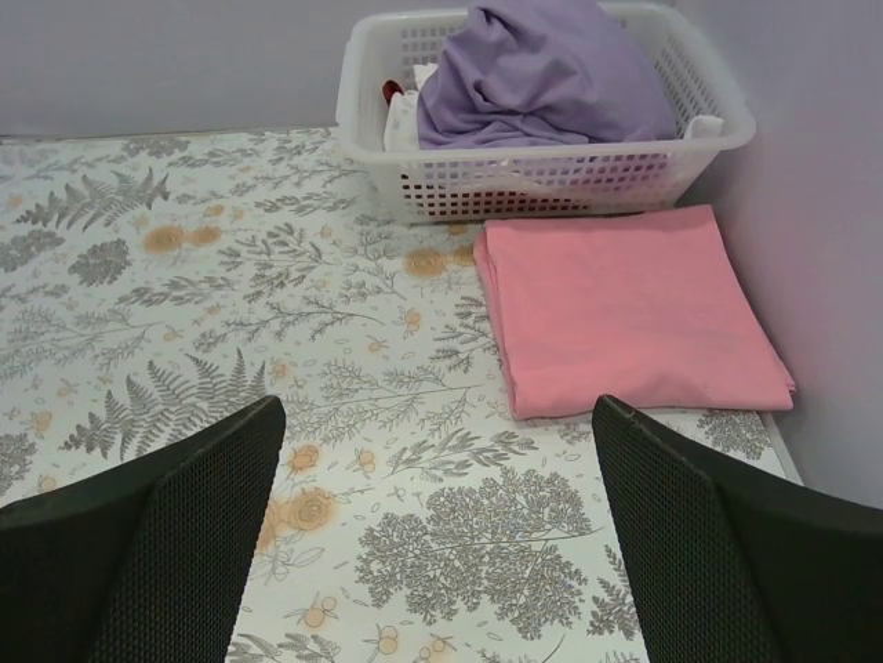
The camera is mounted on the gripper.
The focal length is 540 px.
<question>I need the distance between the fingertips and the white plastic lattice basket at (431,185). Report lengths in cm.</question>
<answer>35.8 cm</answer>
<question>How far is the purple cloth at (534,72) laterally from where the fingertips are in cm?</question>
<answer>7.7 cm to the right</answer>
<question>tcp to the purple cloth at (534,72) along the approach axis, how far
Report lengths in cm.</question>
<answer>37.7 cm</answer>
